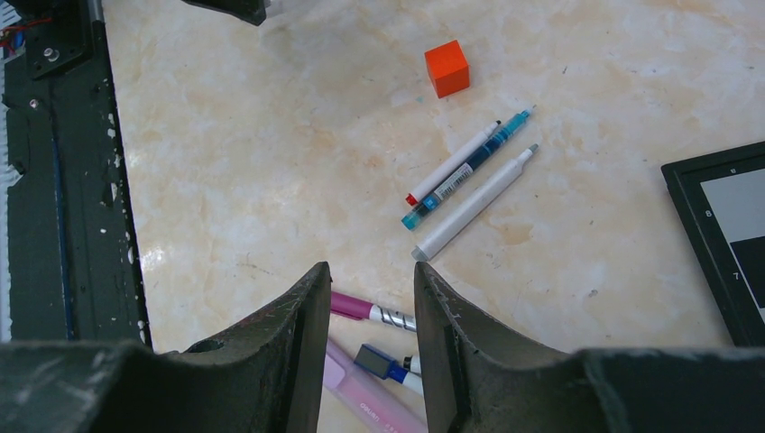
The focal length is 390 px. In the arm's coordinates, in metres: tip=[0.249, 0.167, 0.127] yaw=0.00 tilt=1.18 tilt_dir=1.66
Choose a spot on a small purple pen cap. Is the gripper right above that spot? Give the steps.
Small purple pen cap: pixel (349, 307)
Spot straight below the gripper: (410, 302)
Error right in the picture ≈ -0.039 m
Error up in the picture ≈ -0.003 m
Picture right, in the arm's axes = (cos(yaw), sin(yaw)) = (cos(0.00), sin(0.00)) = (1.000, 0.000)
Picture up, in the arm's axes = (-sin(yaw), cos(yaw)) = (0.000, 1.000)
Move = error right · picture right + error up · picture up = -0.039 · (1.000, 0.000) + (-0.003) · (0.000, 1.000) = (-0.039, -0.003) m
New position = tip + move = (0.249, 0.167) + (-0.039, -0.003) = (0.210, 0.164) m
Distance to move = √((-0.039)² + (-0.003)²) = 0.039 m
Lined up (within 0.02 m)? 0.039 ≥ 0.02, so no
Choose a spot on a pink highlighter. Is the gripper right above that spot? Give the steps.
Pink highlighter: pixel (359, 391)
Spot straight below the gripper: (410, 302)
Error right in the picture ≈ -0.031 m
Error up in the picture ≈ -0.054 m
Picture right, in the arm's axes = (cos(yaw), sin(yaw)) = (cos(0.00), sin(0.00)) = (1.000, 0.000)
Picture up, in the arm's axes = (-sin(yaw), cos(yaw)) = (0.000, 1.000)
Move = error right · picture right + error up · picture up = -0.031 · (1.000, 0.000) + (-0.054) · (0.000, 1.000) = (-0.031, -0.054) m
New position = tip + move = (0.249, 0.167) + (-0.031, -0.054) = (0.218, 0.113) m
Distance to move = √((-0.031)² + (-0.054)²) = 0.062 m
Lined up (within 0.02 m)? 0.062 ≥ 0.02, so no
